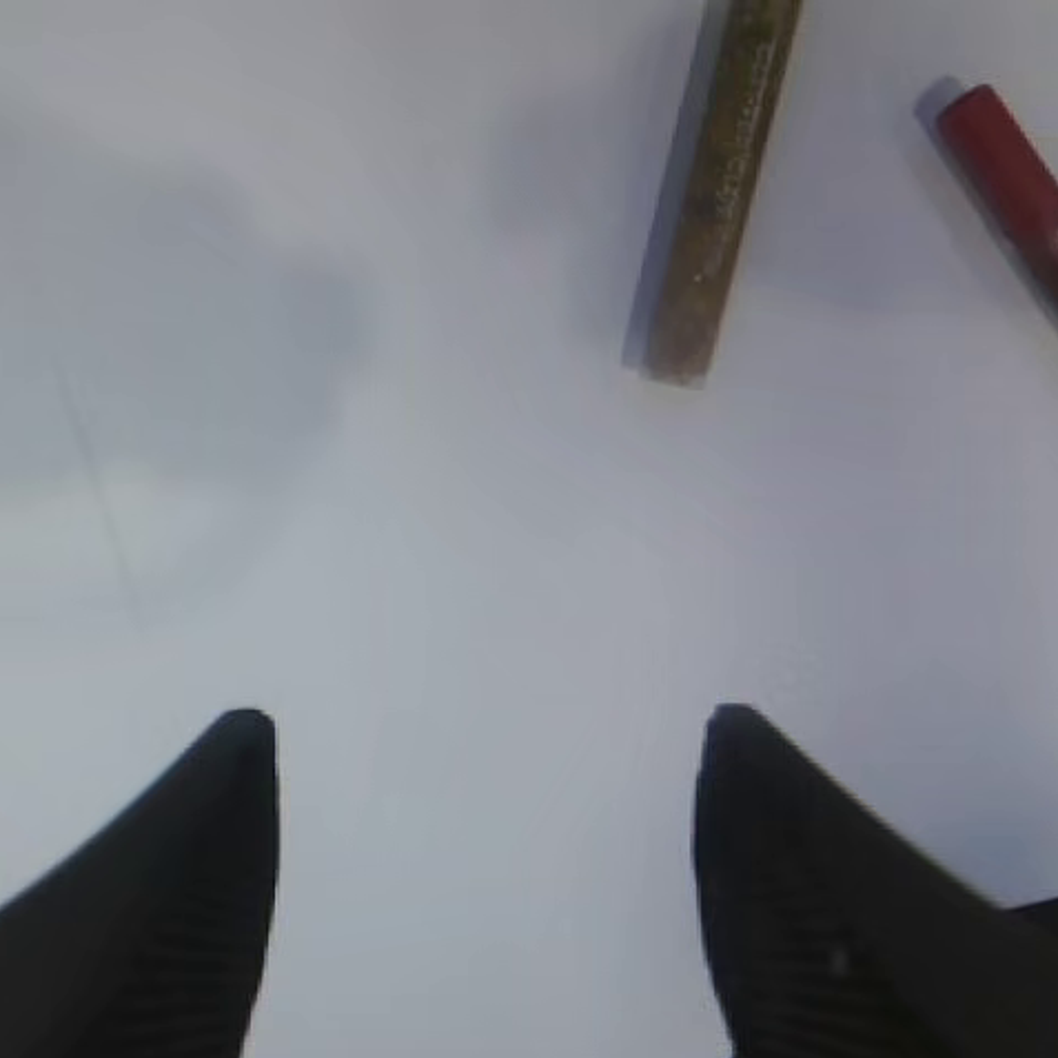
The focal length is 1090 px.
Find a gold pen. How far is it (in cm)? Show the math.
Pixel: (717, 189)
Opposite edges: (687, 179), (752, 195)
Span in pixels = sqrt((752 - 687)^2 + (195 - 179)^2) = 67 px
True span: about 1.3 cm
Depth = focal length * true span / span in pixels = 1090 * 1.3 / 67 = 21.1 cm
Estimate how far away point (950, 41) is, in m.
0.23
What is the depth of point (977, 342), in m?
0.24
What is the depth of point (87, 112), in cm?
21.5
